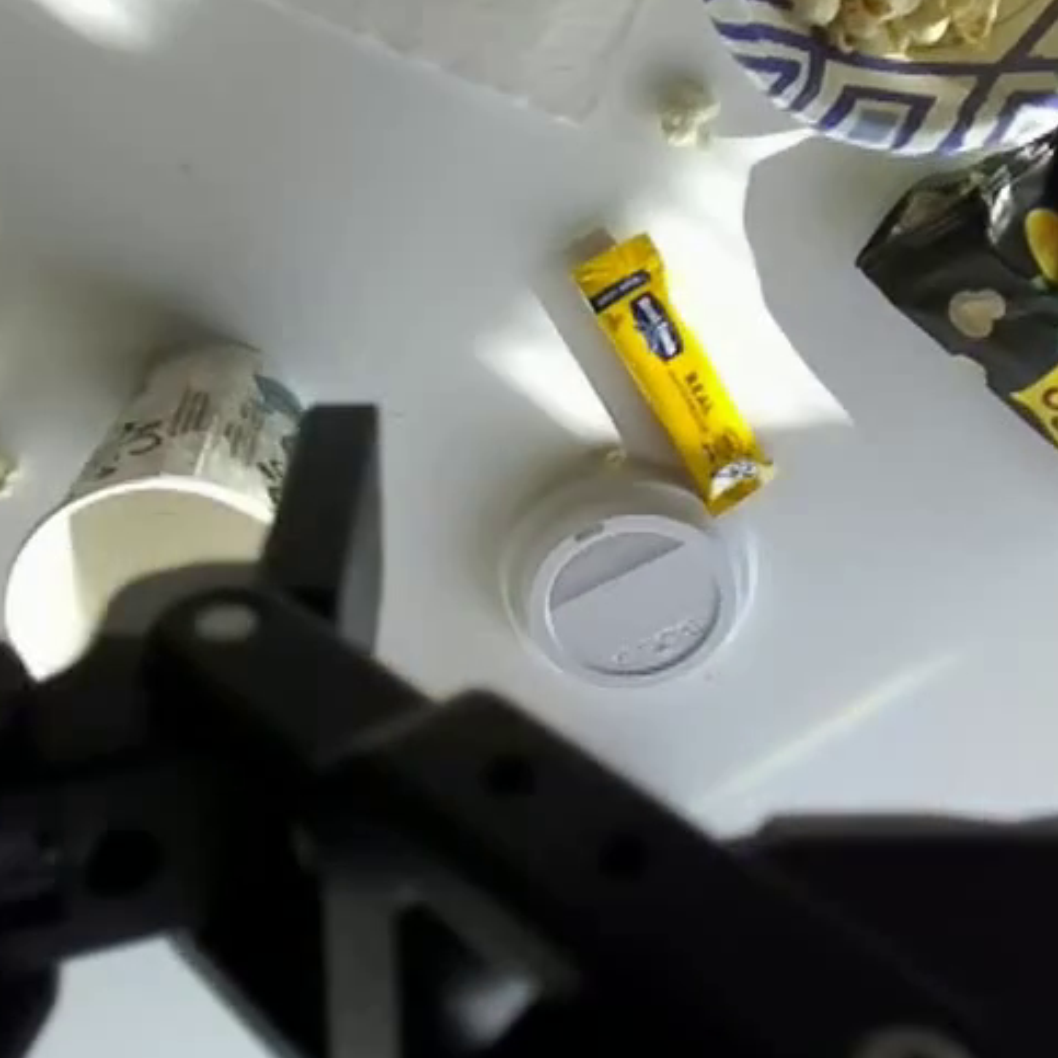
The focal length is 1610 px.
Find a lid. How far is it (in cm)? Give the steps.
Location: (634, 575)
Edges: (524, 539), (734, 627)
Apparent size = √((734 − 524)² + (627 − 539)²) = 228 px
Physical size ≈ 8.2 cm
Depth = focal length × physical size / apparent size = 1610 × 8.2 / 228 = 57.9 cm
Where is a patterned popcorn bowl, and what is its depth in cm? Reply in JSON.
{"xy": [956, 97], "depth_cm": 49.3}
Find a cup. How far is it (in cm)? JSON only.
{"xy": [215, 443], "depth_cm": 46.5}
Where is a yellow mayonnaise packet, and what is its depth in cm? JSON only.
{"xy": [625, 279], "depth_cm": 52.5}
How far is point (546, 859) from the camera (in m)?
0.084
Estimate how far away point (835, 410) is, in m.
0.556
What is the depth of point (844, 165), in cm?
51.9
